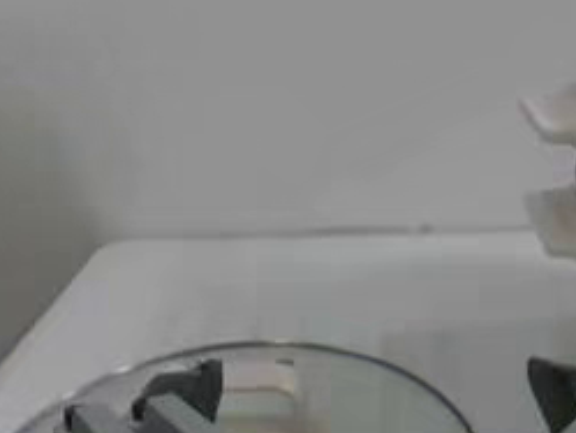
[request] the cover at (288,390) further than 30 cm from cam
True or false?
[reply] true
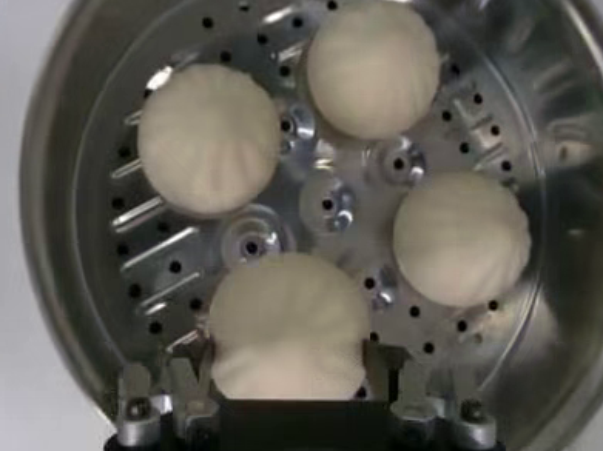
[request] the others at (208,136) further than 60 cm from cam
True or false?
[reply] false
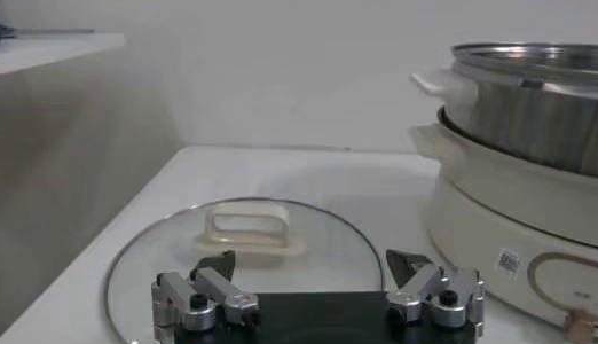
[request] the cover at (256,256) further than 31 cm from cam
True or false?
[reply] true
